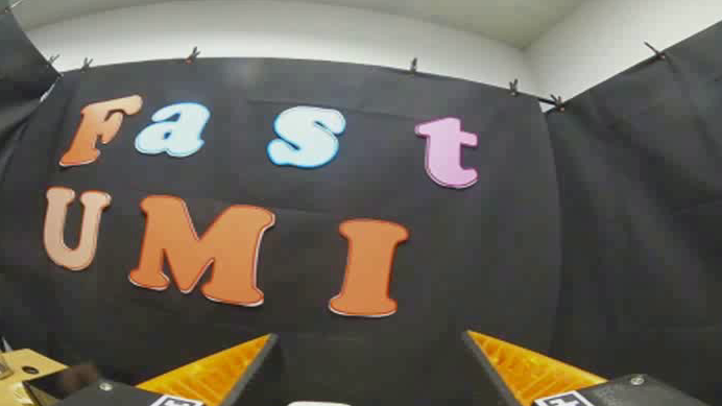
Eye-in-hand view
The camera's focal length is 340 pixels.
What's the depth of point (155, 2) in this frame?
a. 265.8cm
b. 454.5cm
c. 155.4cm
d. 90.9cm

c.

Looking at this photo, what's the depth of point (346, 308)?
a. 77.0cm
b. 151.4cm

a.

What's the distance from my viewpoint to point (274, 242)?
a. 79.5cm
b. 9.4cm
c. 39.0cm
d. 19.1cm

a.

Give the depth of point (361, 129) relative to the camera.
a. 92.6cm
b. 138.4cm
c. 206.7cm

a.

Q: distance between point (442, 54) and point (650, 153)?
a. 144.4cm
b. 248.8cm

a.

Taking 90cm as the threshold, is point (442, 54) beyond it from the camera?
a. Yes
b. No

a.

